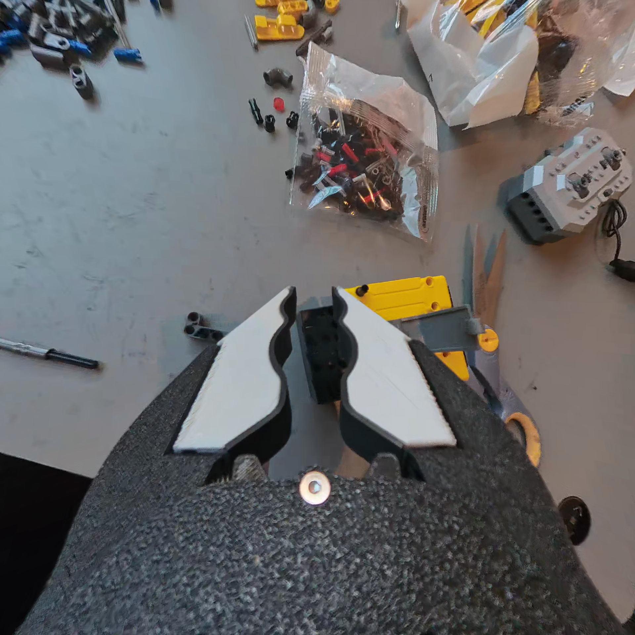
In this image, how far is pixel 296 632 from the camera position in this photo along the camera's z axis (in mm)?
36

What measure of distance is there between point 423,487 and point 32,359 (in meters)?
0.202

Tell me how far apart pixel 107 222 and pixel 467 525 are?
217 mm

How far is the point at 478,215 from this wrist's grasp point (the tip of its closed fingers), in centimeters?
17.2

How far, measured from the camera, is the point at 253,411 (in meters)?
0.071

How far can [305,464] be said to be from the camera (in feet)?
0.561

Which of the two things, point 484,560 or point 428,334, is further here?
point 428,334

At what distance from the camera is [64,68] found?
16.9cm

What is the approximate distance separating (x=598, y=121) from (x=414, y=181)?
0.797ft

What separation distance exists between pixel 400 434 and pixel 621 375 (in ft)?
1.002

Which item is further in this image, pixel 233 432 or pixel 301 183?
pixel 301 183

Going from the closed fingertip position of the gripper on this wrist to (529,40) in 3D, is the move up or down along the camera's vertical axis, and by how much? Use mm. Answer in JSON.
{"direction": "up", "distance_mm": 169}

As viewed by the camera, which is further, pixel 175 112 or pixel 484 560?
pixel 175 112

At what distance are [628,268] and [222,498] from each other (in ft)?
1.182

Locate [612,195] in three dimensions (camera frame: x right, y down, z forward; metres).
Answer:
(0.241, -0.099, 0.218)

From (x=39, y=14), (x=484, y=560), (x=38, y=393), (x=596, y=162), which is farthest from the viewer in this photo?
(x=596, y=162)

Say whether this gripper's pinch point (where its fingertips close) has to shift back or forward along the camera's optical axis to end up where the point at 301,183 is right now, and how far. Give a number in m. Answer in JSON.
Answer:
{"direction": "forward", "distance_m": 0.041}

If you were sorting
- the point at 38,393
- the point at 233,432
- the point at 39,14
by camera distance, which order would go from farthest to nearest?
the point at 39,14 → the point at 38,393 → the point at 233,432

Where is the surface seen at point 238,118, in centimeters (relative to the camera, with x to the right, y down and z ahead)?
(-5.7, -14.3, 19.2)

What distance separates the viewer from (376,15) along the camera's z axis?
0.754 feet

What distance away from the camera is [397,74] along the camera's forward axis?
22.7cm

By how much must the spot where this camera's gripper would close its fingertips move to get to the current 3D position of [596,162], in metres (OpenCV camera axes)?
(0.220, -0.108, 0.057)

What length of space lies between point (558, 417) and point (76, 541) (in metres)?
0.297

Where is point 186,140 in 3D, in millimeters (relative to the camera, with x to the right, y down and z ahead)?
(-89, -120, 181)

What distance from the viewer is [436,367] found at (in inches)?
3.36

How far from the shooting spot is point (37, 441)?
143 millimetres

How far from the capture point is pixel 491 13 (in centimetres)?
21.3
